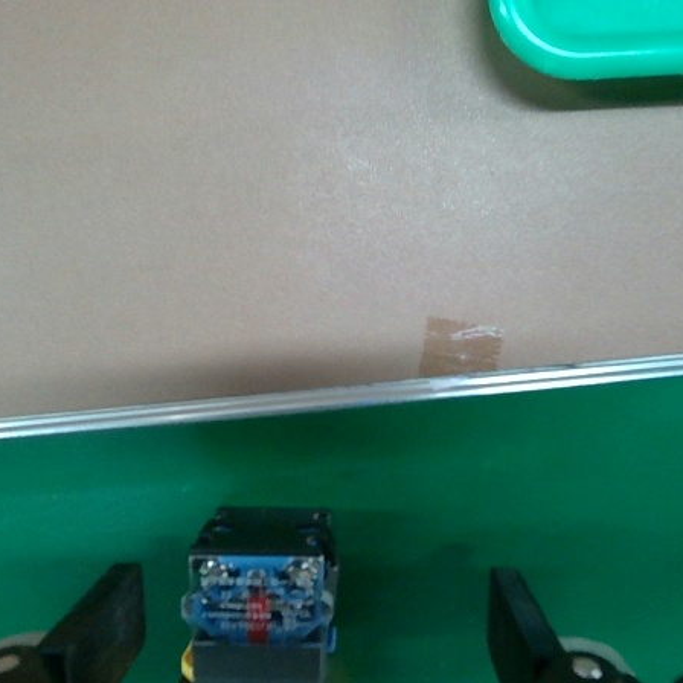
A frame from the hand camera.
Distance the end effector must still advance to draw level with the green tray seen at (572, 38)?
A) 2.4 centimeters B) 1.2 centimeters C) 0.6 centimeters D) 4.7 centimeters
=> D)
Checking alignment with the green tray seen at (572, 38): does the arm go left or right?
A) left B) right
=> B)
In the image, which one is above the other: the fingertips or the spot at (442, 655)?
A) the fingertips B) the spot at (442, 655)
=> A)
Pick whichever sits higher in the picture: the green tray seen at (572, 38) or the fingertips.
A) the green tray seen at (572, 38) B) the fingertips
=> A)
